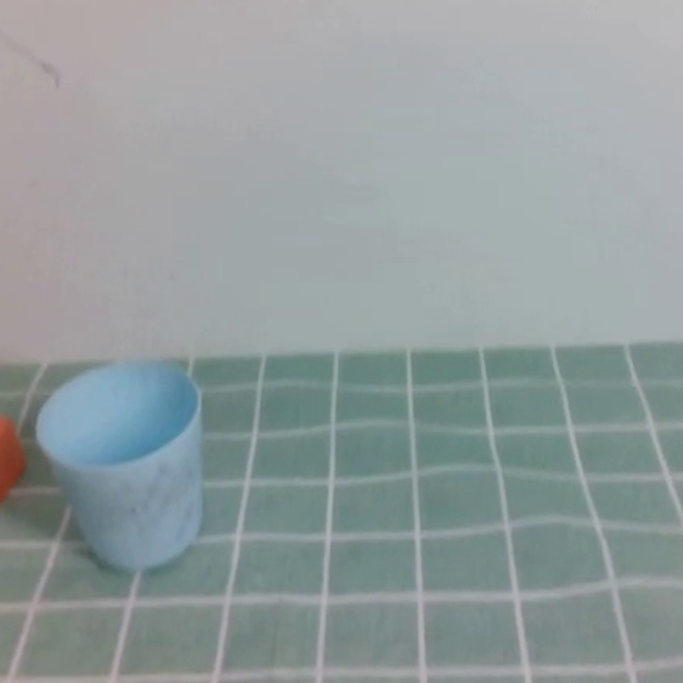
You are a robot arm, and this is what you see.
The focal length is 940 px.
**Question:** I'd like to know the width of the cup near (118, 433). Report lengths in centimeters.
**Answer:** I'd put it at 7.4 centimeters.

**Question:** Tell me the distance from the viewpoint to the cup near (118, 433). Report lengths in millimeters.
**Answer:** The camera is 513 millimeters from the cup near (118, 433).

